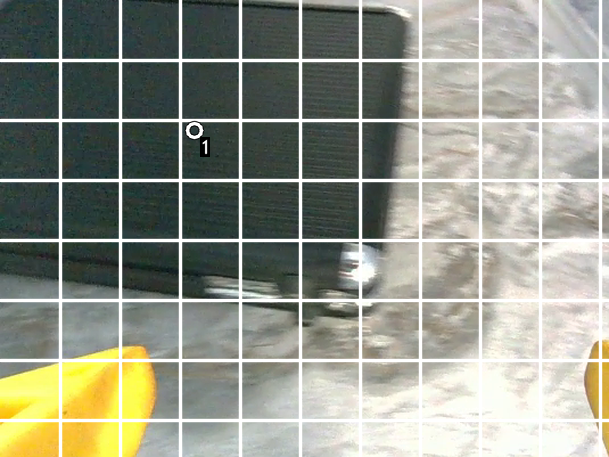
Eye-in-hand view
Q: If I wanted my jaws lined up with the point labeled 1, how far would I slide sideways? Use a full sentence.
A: The side offset from the fingertips to the point labeled 1 works out to 9.2cm left.
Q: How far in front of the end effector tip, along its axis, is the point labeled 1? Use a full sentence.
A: Along where the gripper points, the separation between its tips and the point labeled 1 is 16.2cm.
